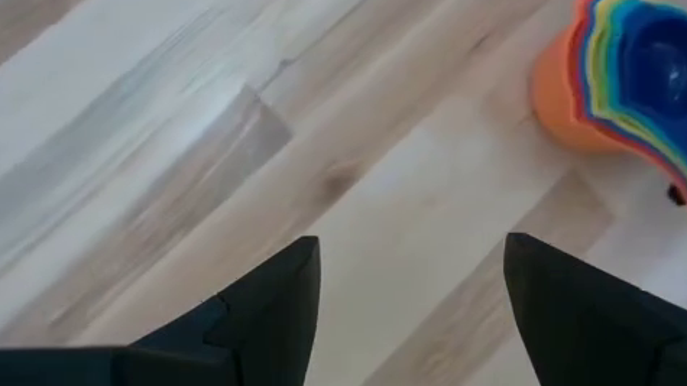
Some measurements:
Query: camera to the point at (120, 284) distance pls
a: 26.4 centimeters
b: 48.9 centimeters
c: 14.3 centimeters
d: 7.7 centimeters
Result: a
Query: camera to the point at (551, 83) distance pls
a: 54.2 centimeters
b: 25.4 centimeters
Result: b
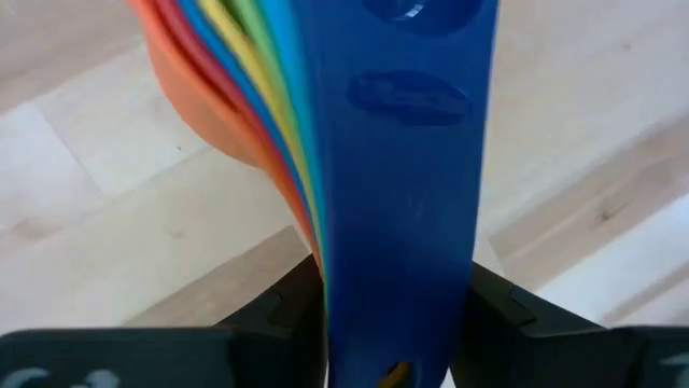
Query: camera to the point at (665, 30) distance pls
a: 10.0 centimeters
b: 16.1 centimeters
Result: b
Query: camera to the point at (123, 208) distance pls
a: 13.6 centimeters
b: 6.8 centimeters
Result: a
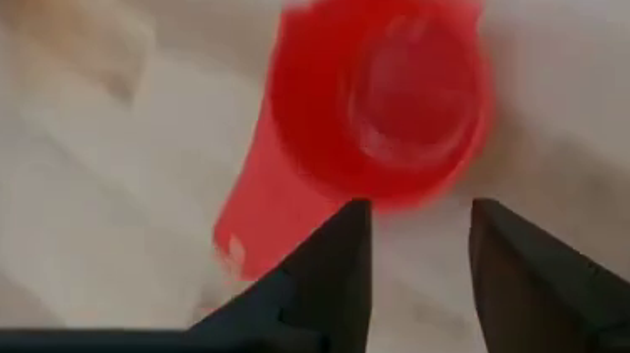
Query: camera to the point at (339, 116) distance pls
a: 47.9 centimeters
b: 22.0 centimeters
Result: b
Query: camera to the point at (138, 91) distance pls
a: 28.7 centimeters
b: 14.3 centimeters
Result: a
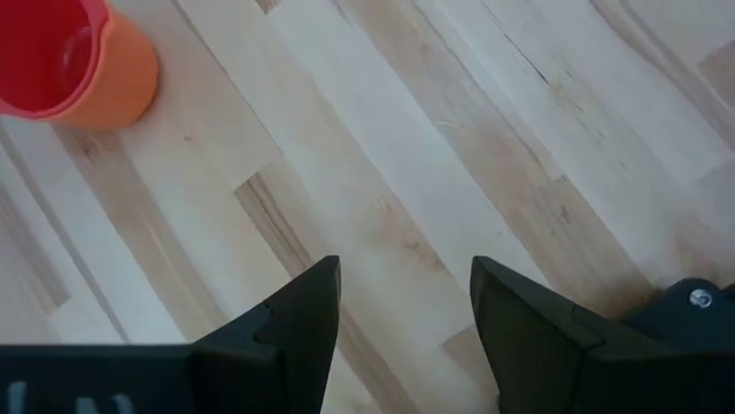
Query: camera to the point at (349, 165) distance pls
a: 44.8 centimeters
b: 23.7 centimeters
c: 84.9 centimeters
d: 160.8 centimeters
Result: b
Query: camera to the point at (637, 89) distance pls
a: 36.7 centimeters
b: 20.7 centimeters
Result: b
